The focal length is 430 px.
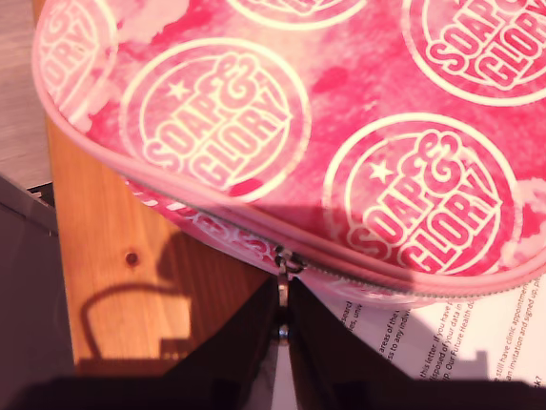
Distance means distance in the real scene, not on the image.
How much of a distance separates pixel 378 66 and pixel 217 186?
58 mm

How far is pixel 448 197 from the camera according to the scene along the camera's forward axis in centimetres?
11.6

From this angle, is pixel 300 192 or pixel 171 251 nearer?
pixel 300 192

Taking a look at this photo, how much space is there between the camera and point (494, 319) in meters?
0.201

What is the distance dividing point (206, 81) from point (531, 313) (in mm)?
181

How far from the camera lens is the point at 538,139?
120 mm

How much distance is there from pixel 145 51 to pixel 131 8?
0.016m

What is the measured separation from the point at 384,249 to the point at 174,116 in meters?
0.069

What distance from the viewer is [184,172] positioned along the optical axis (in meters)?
0.120

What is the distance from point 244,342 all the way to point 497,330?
15.7cm

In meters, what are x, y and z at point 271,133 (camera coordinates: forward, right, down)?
(0.121, -0.001, -0.020)

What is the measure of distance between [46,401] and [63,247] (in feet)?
0.587

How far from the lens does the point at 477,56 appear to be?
0.125m

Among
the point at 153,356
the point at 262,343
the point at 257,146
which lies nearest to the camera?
the point at 262,343

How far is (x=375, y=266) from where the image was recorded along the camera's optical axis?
11.0 cm

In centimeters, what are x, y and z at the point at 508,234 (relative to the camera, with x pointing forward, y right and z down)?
(11.3, 6.2, 0.8)

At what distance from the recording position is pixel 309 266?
119 mm

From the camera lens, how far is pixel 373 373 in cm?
8.0

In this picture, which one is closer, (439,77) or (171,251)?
(439,77)

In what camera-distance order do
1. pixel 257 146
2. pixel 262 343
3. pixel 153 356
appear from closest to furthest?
pixel 262 343
pixel 257 146
pixel 153 356

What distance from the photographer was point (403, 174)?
11.7 cm

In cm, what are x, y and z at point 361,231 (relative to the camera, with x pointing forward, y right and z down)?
(11.3, 2.3, 0.7)
